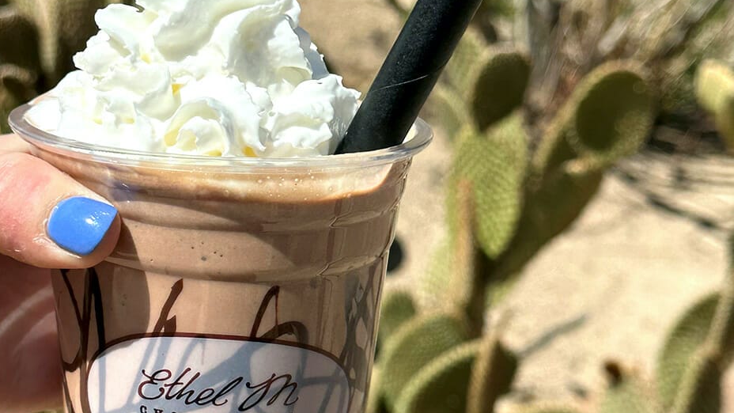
[request] In this image, which is closer: the whipped cream topping located at column 203, row 70 or the spot at column 24, row 395?
[reply] The whipped cream topping located at column 203, row 70, it seems.
[request] distance from camera to the spot at column 137, row 112?
[reply] The spot at column 137, row 112 sits about 35.4 centimetres away.
[request] Say the depth of the blended chocolate drink located at column 217, row 308.
[reply] I'd estimate 35.3 centimetres.
[request] Let me know the depth of the cup rim located at column 213, row 163.
[reply] Roughly 33.6 centimetres.
[request] Estimate the true distance between the spot at column 137, row 112 and the cup rim located at column 213, row 163.
[reply] About 2.8 centimetres, straight-line.
[request] Estimate, in the real 3D scene, the distance from the whipped cream topping located at column 203, row 70 to the blended chocolate drink located at column 217, row 308.
[reply] roughly 5.5 centimetres
[request] Report the depth value at the spot at column 289, row 126.
[reply] It's about 35.8 centimetres away.
